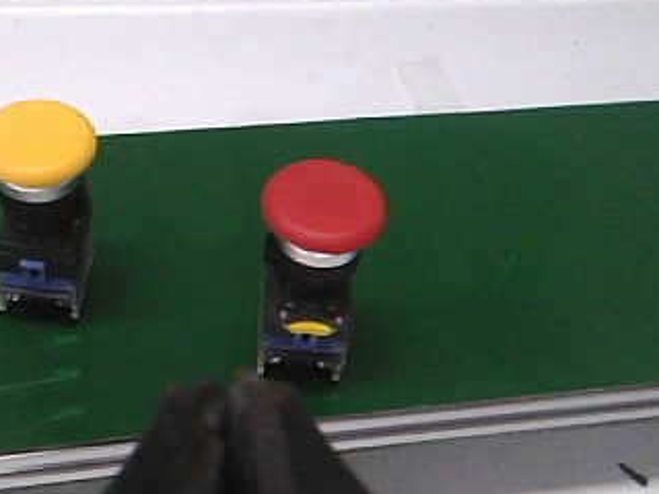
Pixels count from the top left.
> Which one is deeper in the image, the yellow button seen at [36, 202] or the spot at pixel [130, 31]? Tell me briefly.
the spot at pixel [130, 31]
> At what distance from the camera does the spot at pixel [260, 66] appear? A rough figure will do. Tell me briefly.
The camera is 573 mm from the spot at pixel [260, 66].
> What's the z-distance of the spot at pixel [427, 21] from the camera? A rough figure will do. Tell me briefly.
623 mm or so.
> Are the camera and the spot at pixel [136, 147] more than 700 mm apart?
No.
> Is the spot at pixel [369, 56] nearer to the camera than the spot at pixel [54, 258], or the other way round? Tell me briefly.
The spot at pixel [54, 258] is nearer the lens.
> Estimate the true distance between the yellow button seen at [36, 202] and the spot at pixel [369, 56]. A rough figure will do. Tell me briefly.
322 mm
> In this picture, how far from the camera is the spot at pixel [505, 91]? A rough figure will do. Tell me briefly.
588 mm.
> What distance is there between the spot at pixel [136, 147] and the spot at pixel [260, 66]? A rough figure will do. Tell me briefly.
Somewhere around 172 mm.
